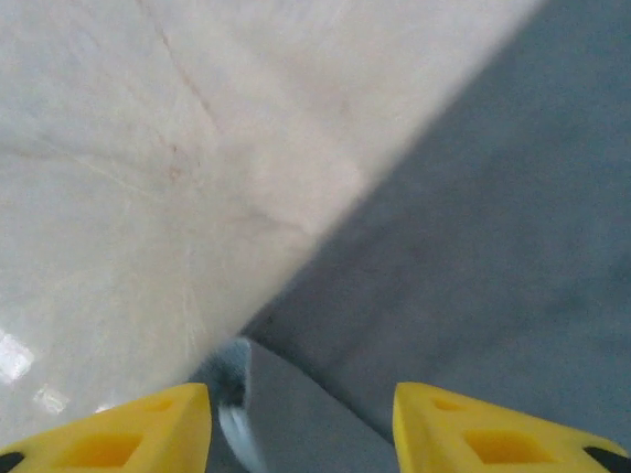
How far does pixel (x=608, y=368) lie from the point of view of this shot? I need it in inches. 6.7 inches
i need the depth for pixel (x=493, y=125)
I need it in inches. 5.7 inches
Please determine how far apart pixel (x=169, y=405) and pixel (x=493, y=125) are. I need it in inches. 5.0 inches
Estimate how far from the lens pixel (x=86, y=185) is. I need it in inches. 4.6 inches
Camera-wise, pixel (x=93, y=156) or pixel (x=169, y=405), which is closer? pixel (x=169, y=405)
